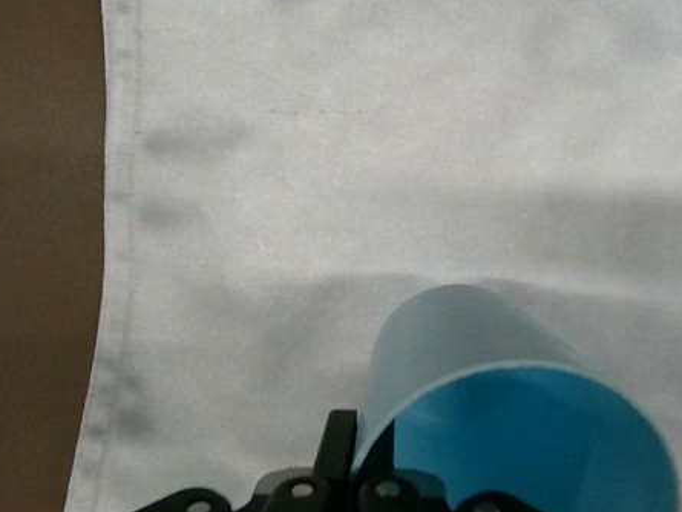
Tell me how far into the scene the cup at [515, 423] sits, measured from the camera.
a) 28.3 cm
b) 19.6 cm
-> b
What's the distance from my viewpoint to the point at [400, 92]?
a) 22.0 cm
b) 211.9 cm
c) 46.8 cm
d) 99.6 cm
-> a
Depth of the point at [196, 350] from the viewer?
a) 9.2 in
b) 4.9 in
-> a
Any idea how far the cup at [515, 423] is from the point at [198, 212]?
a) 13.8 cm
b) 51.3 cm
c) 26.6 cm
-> a
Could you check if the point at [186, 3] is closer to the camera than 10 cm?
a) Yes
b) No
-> b
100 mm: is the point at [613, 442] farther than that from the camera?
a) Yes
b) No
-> a
